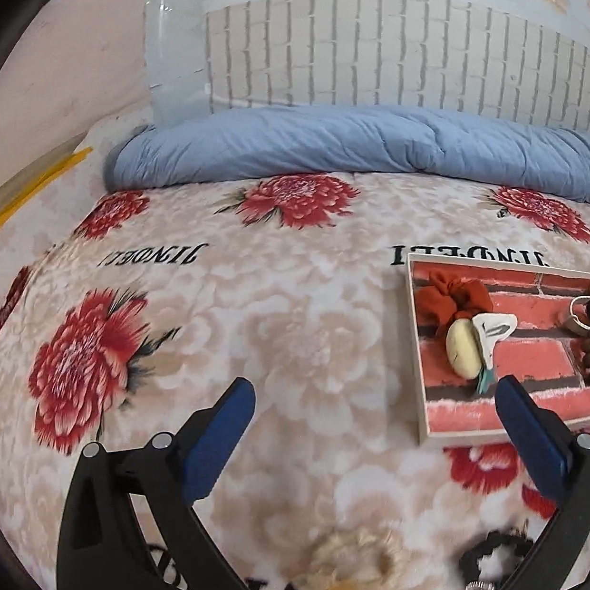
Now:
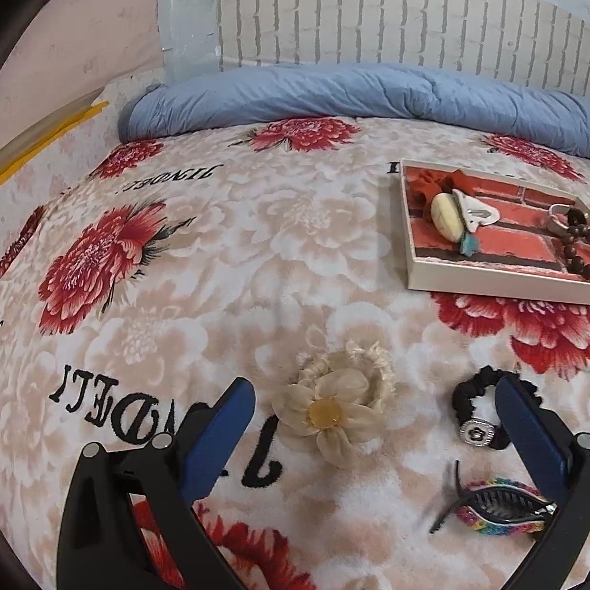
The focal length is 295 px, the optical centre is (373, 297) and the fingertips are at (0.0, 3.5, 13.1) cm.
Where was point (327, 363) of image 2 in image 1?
[339, 544]
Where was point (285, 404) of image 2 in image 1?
[302, 584]
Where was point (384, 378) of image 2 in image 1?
[396, 560]
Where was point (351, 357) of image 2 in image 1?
[363, 545]
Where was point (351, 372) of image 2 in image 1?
[364, 563]
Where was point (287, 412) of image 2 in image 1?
[306, 589]
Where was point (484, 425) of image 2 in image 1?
[487, 585]
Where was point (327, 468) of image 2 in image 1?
out of view
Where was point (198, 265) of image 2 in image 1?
[186, 405]
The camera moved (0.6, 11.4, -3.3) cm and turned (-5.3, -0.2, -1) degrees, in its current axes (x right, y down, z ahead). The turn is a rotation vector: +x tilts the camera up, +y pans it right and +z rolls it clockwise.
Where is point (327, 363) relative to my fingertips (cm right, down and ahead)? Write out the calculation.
Same point in image 1: (339, 544)
Lens distortion: too large to triangulate
Depth: about 20.3 cm
Right of the camera = (x - centre x) * depth / focal length = (327 - 373) * 20.3 / 295 = -3.2 cm
Down from the camera = (y - centre y) * depth / focal length = (363 - 297) * 20.3 / 295 = 4.5 cm
From the fingertips = (right, down, depth) - fingertips = (-3.2, 4.5, 20.3) - (0.0, 3.5, 13.1) = (-3.2, 1.0, 7.2) cm
Between the fingers? no
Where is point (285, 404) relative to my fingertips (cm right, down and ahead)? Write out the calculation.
Same point in image 1: (302, 584)
Lens distortion: too large to triangulate
Depth: about 17.2 cm
Right of the camera: about -5.6 cm
Down from the camera: about 6.8 cm
From the fingertips = (right, down, depth) - fingertips = (-5.6, 6.8, 17.2) - (0.0, 3.5, 13.1) = (-5.6, 3.3, 4.1) cm
Between the fingers? no
